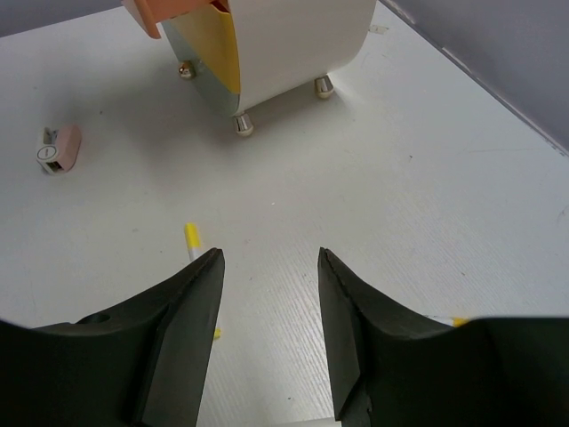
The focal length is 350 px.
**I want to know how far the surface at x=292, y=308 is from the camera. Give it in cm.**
Approximately 33.2 cm

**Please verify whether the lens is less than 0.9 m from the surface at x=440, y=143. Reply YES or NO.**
YES

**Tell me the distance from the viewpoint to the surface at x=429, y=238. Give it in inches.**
Approximately 14.5 in

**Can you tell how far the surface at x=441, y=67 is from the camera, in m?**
Approximately 0.510 m

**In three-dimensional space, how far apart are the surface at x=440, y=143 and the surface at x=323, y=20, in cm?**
Approximately 21.3 cm

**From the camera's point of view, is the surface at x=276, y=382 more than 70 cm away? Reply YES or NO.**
NO

